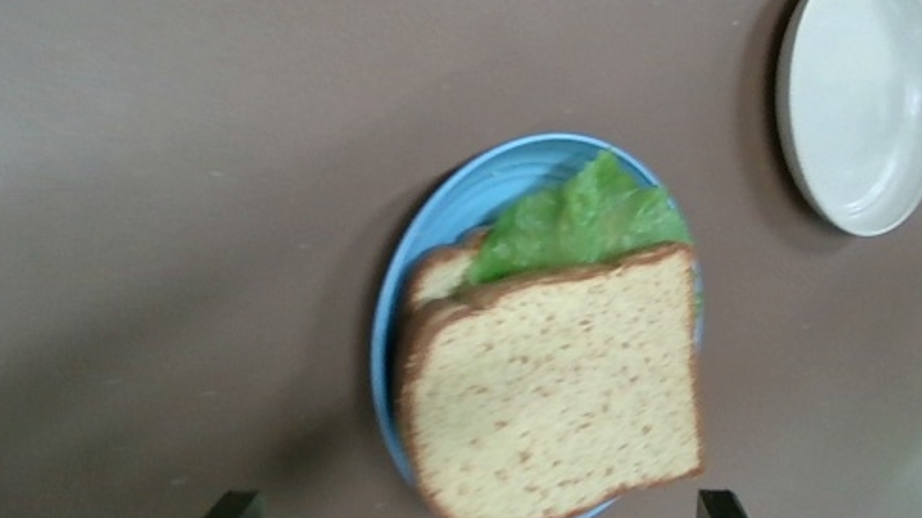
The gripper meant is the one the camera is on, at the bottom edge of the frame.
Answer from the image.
| the blue plate located at (533, 163) target offset from fingertips | 1 cm to the right; 8 cm up; 21 cm forward |
| the brown bread slice located at (550, 386) lateral offset from jaws | 2 cm to the right |
| the brown bread slice located at (550, 386) offset from the gripper tips along pointing direction | 16 cm |
